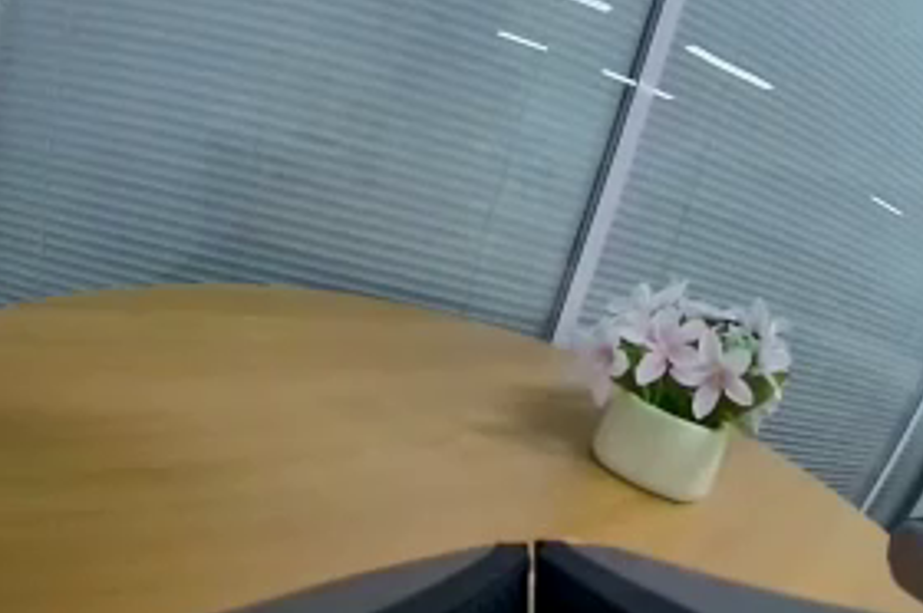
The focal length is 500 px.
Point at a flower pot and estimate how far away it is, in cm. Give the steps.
Pixel: (664, 453)
Opposite edges: (597, 425), (716, 473)
Apparent span = sqrt((716 - 597)^2 + (473 - 425)^2) = 128 px
Physical span: about 11.9 cm
Distance = focal length * physical span / apparent span = 500 * 11.9 / 128 = 46.5 cm
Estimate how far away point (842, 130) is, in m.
0.829
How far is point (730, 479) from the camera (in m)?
0.504
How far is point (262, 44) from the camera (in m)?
0.598
